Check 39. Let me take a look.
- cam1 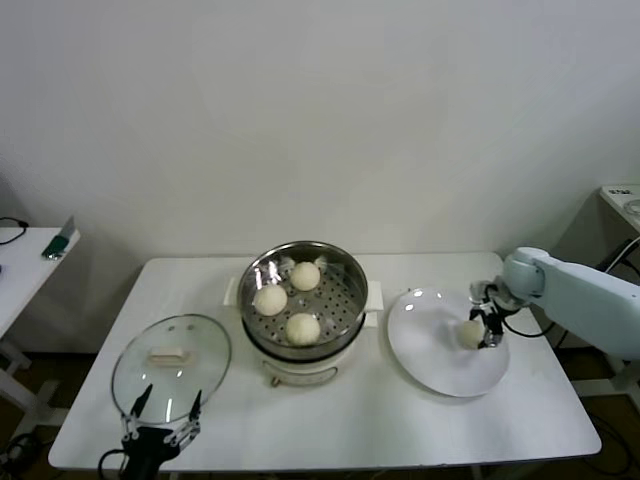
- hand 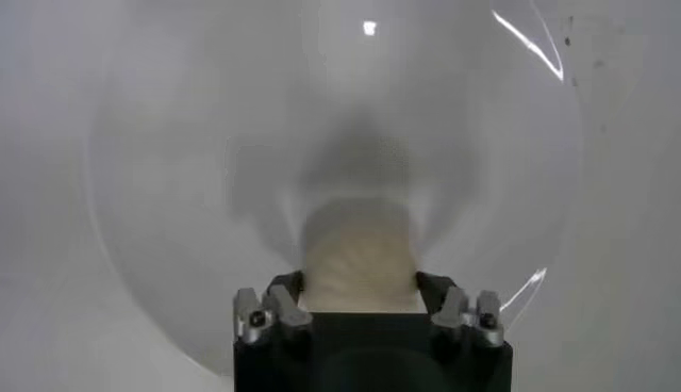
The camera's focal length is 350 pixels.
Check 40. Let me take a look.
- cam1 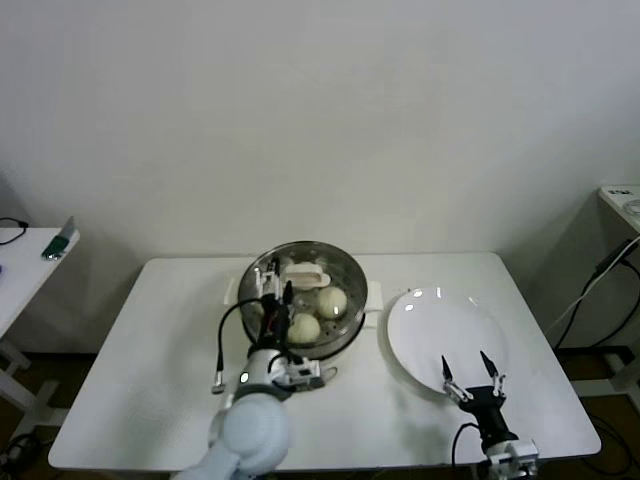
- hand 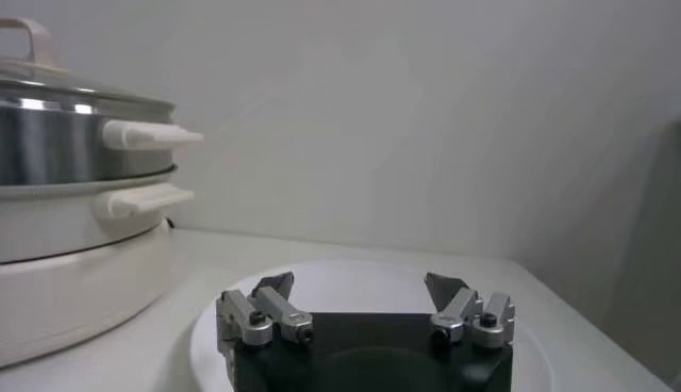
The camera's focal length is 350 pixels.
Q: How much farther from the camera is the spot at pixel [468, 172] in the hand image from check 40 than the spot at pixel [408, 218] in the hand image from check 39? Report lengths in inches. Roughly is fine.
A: 15 inches
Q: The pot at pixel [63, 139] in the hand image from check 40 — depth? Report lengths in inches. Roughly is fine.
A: roughly 10 inches
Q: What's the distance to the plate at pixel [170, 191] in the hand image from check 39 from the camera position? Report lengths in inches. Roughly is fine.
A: roughly 9 inches
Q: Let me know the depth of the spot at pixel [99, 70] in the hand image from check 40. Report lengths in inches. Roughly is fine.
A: roughly 25 inches
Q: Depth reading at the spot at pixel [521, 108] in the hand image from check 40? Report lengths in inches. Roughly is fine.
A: roughly 23 inches
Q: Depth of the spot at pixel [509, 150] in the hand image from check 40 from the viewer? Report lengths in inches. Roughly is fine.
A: roughly 24 inches
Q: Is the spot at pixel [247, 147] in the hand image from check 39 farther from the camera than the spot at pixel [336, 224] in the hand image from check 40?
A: no
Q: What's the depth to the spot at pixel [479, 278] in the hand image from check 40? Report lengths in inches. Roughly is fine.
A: roughly 21 inches
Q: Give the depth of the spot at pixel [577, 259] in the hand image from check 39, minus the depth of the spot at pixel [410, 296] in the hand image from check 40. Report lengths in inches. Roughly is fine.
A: -6 inches
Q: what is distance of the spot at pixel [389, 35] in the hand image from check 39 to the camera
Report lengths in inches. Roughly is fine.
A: roughly 9 inches
